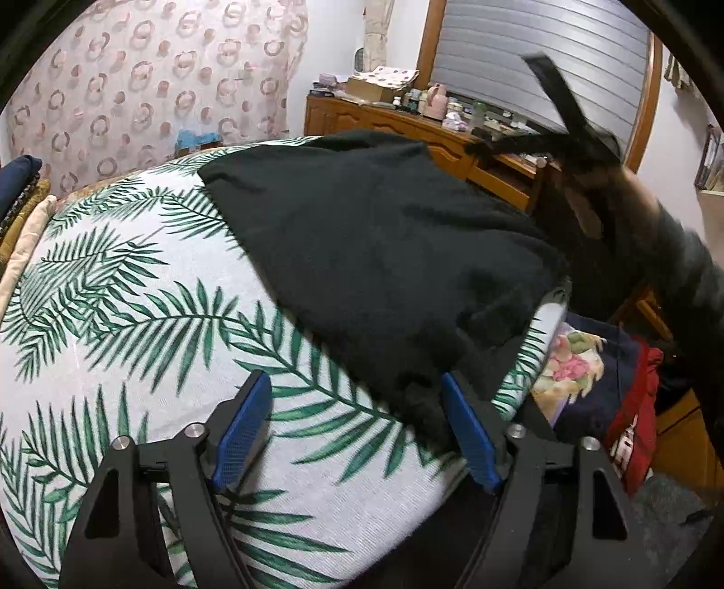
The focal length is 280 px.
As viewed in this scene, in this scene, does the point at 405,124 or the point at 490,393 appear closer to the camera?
the point at 490,393

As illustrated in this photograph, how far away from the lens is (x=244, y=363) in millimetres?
134

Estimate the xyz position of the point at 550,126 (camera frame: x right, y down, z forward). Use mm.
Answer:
(1057, -975, 1015)

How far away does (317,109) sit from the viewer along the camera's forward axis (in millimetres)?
1726

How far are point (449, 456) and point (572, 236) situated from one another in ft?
2.599

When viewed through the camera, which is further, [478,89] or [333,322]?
[478,89]

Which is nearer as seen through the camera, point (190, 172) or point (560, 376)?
point (190, 172)

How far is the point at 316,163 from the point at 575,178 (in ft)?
0.870

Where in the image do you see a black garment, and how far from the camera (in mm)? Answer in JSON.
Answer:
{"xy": [384, 235], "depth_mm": 195}

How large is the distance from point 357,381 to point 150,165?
6.953ft

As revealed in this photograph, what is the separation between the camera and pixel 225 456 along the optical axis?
6.7 centimetres

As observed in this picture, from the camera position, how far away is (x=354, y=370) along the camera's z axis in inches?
5.56

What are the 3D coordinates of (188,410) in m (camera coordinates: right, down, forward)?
(-0.080, 0.050, 0.110)

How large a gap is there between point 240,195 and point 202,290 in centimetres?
11.3

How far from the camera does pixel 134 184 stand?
0.257 metres

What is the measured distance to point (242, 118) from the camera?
61.50 inches

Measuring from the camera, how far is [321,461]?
107mm

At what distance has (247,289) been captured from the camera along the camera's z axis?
0.169 metres
